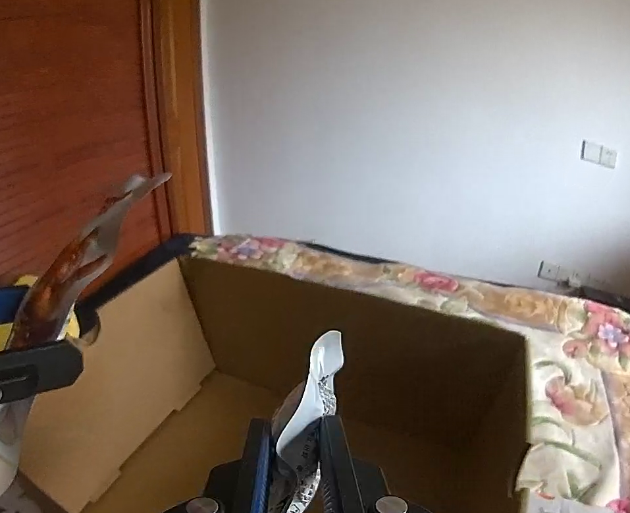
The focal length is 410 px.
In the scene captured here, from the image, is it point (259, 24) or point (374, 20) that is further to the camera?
point (259, 24)

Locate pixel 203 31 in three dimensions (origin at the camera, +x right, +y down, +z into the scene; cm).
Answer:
(-57.4, -125.0, 191.8)

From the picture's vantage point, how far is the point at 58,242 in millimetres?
816

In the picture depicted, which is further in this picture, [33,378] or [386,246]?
[386,246]

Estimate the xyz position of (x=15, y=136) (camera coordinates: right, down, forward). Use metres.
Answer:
(-0.620, -0.287, 0.662)

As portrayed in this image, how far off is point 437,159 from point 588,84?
82.1cm

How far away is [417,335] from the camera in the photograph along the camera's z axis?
29.2 centimetres

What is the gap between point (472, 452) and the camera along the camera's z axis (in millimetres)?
284

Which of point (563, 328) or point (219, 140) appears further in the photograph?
point (219, 140)

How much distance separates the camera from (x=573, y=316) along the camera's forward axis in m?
0.959

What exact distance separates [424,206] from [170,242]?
47.37 inches

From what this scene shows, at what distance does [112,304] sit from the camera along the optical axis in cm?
28.8

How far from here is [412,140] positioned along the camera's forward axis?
1.786m

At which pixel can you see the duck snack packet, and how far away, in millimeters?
[305,441], 111 millimeters

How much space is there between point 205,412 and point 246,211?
2.000 metres

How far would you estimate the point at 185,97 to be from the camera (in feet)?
6.202

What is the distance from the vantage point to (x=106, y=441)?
0.270m

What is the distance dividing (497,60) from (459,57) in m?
0.169
